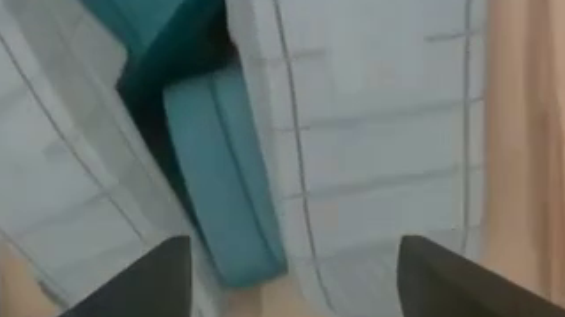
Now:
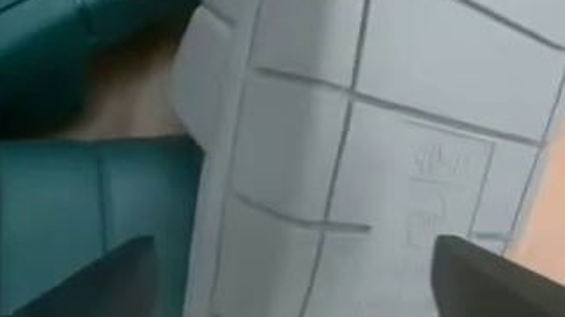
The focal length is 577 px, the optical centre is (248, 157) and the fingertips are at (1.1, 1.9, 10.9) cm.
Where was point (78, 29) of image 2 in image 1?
[186, 15]
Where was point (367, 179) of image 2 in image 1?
[306, 22]
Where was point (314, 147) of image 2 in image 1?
[259, 18]
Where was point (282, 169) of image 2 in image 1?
[256, 39]
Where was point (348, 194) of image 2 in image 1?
[296, 34]
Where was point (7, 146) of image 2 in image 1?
[168, 86]
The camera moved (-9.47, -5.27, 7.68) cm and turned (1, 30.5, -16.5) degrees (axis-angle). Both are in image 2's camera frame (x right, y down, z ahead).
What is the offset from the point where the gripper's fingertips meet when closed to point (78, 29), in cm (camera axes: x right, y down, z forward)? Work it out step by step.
Same point in image 1: (186, 15)
Lens distortion: small
Corrected for the turn = (186, 15) rotated by (-1, -30.5, 16.5) degrees = (-117, -68)
Parallax in x = -117 - 78 = -195 px
Pixels from centre = -117 - 248 = -365 px
Depth = (focal length · move right - pixels from centre · move ahead) / parallax = (577 · (-9.47) - (-365) · 7.68) / (-195) = (-5464.19 - (-2803.2)) / (-195) = -2660.99 / (-195) = 13.6 cm
Right of the camera = (x - centre x) · depth / focal length = (78 - 248) · 13.6 / 577 = -4.0 cm
Down from the camera = (y - centre y) · depth / focal length = (29 - 157) · 13.6 / 577 = -3.0 cm
From the fingertips = (right, down, depth) - fingertips = (-4.0, -3.0, 13.6) - (1.1, 1.9, 10.9) = (-5.1, -4.9, 2.7) cm
Between the fingers? no
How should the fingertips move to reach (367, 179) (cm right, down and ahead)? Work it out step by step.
Same point in image 1: (306, 22)
Lens distortion: small
Corrected for the turn = (306, 22) rotated by (-1, -30.5, 16.5) degrees = (27, 0)
Parallax in x = 27 - 367 = -340 px
Pixels from centre = 27 - 248 = -221 px
Depth = (focal length · move right - pixels from centre · move ahead) / parallax = (577 · (-9.47) - (-221) · 7.68) / (-340) = (-5464.19 - (-1697.28)) / (-340) = -3766.91 / (-340) = 11.1 cm
Right of the camera = (x - centre x) · depth / focal length = (367 - 248) · 11.1 / 577 = 2.3 cm
Down from the camera = (y - centre y) · depth / focal length = (179 - 157) · 11.1 / 577 = 0.4 cm
From the fingertips = (right, down, depth) - fingertips = (2.3, 0.4, 11.1) - (1.1, 1.9, 10.9) = (1.2, -1.5, 0.2) cm
Between the fingers? maybe
